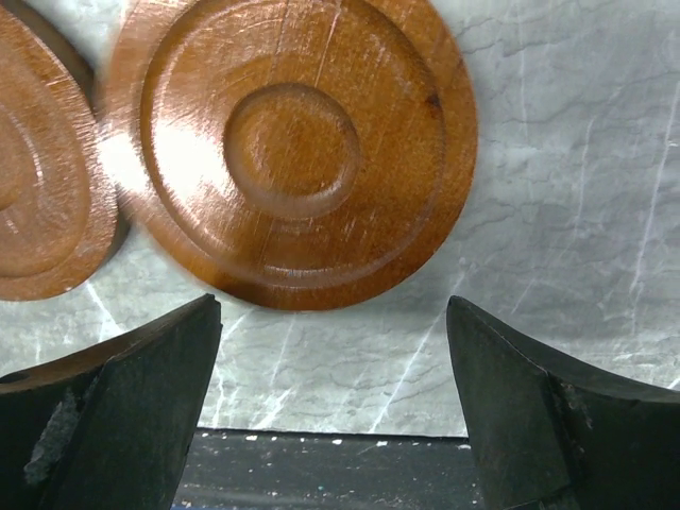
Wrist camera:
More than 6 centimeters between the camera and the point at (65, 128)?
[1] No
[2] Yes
[2] Yes
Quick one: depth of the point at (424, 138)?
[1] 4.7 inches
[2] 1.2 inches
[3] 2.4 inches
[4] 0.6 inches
[1] 4.7 inches
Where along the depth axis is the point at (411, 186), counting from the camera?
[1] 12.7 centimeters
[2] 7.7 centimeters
[1] 12.7 centimeters
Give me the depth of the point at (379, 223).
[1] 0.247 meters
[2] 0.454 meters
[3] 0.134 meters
[3] 0.134 meters
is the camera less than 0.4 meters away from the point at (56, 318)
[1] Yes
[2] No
[1] Yes
